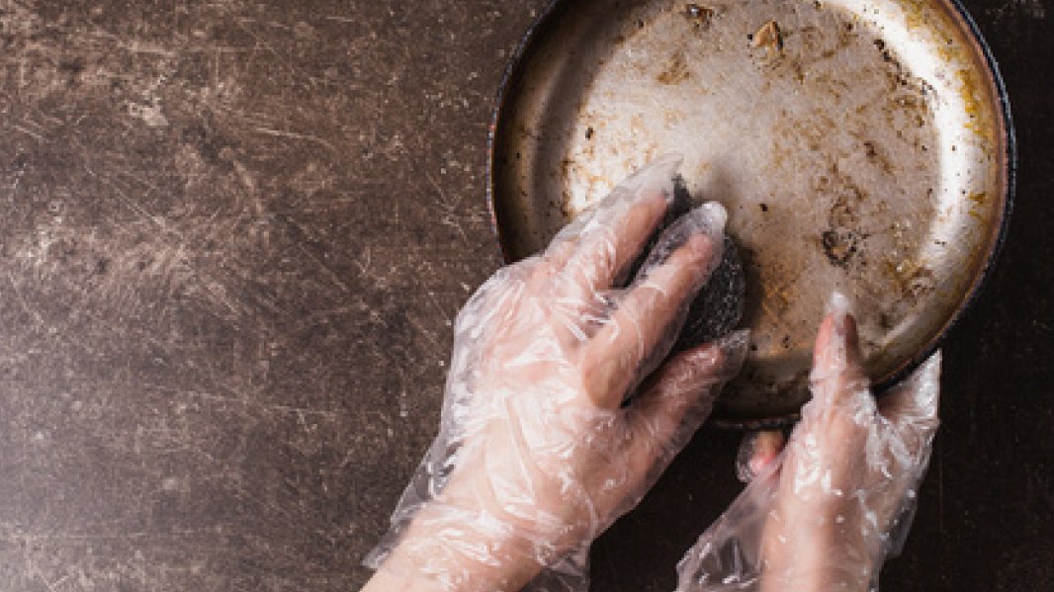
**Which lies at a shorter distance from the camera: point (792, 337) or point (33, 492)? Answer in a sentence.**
Point (792, 337) and point (33, 492) differ in depth, and the closer of them is point (792, 337).

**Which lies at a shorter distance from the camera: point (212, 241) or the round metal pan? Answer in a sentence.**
Point (212, 241) and the round metal pan differ in depth, and the closer of them is the round metal pan.

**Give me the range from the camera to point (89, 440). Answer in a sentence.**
Measured from the camera, point (89, 440) is 53.7cm away.

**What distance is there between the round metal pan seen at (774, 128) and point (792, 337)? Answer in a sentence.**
The straight-line distance between the round metal pan seen at (774, 128) and point (792, 337) is 9.7cm.

